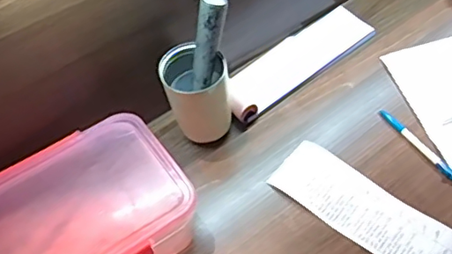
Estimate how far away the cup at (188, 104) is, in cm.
65.8
